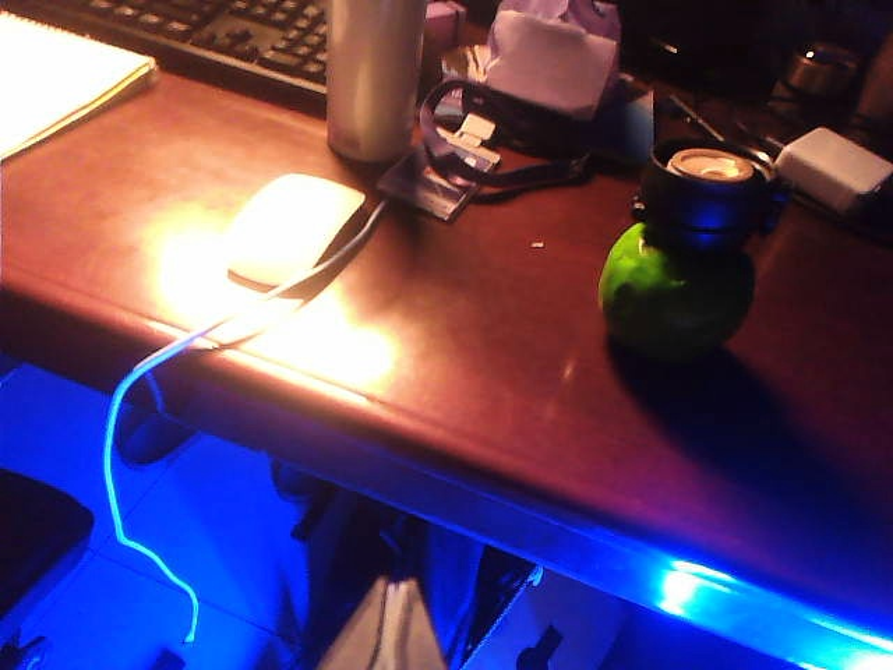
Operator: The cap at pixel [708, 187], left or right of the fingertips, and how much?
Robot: Right by 12.6 centimeters.
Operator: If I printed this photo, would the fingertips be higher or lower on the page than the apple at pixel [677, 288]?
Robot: Lower.
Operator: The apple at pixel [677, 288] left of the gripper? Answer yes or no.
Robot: No.
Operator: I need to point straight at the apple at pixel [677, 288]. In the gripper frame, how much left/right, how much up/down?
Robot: Right by 11.9 centimeters, down by 5.6 centimeters.
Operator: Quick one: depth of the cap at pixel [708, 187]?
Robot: About 30.2 centimeters.
